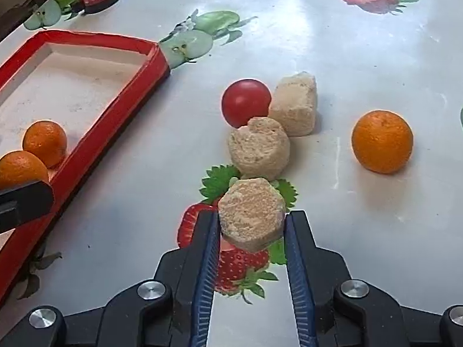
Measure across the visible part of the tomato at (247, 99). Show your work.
Physical span ≈ 3.2 cm
Edges: (222, 111), (269, 90)
Apparent span = sqrt((269 - 222)^2 + (111 - 90)^2) = 51 px
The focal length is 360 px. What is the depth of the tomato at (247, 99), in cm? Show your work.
Depth = focal length * physical span / apparent span = 360 * 3.2 / 51 = 22.6 cm
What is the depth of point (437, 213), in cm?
17.4
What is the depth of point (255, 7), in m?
0.340
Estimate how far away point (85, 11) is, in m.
0.429
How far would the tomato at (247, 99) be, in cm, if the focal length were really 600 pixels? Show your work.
Depth = focal length * physical span / apparent span = 600 * 3.2 / 51 = 37.6 cm
